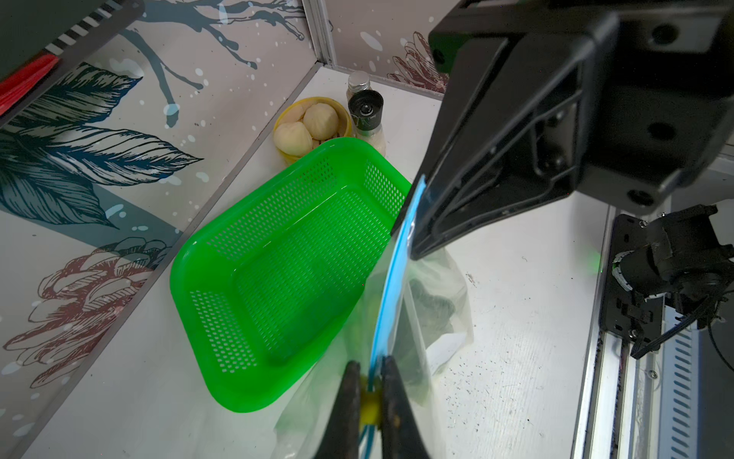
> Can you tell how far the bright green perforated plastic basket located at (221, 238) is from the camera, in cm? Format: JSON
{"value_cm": 43.1}
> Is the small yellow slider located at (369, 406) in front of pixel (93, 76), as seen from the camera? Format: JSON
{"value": true}
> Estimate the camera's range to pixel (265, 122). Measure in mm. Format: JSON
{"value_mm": 665}
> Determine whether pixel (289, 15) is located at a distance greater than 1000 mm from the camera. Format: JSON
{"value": false}
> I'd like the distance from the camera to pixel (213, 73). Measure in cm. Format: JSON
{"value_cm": 52.3}
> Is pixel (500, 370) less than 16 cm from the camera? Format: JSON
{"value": false}
